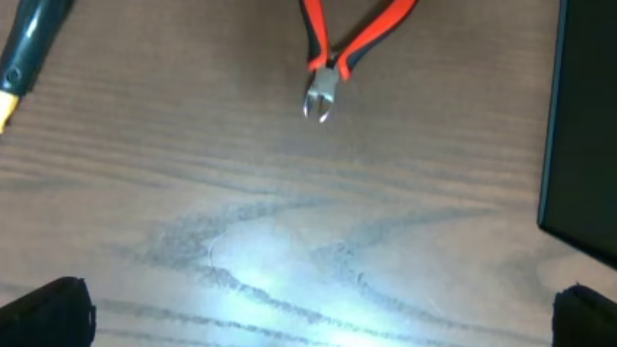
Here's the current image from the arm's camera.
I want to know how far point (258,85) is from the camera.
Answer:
About 27.1 centimetres from the camera.
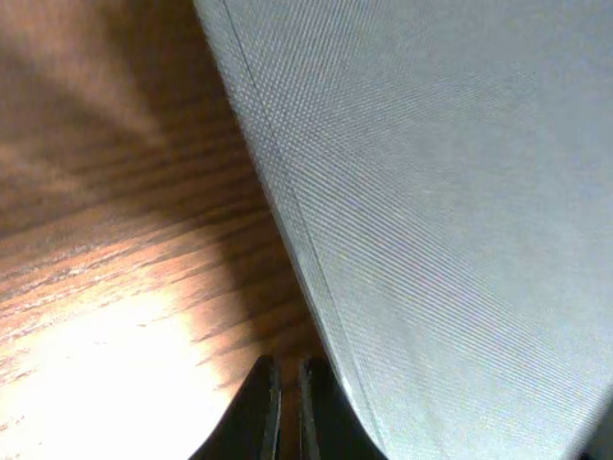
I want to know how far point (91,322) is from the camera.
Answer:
About 12.6 centimetres from the camera.
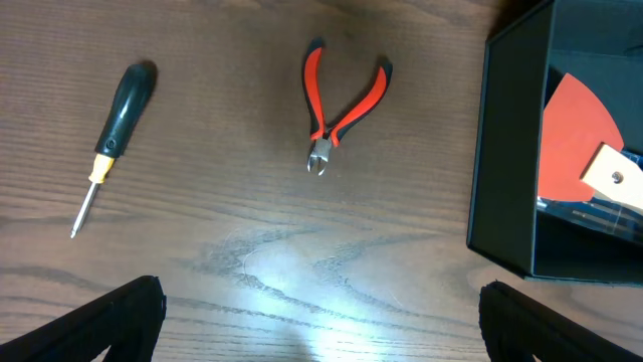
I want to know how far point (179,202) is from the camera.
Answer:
About 27.4 centimetres from the camera.
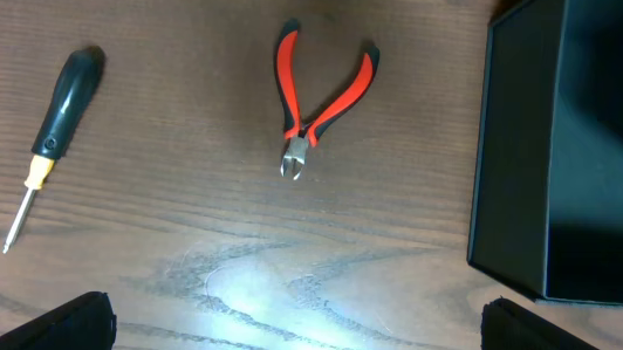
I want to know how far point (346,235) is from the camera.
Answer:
About 28.0 centimetres from the camera.
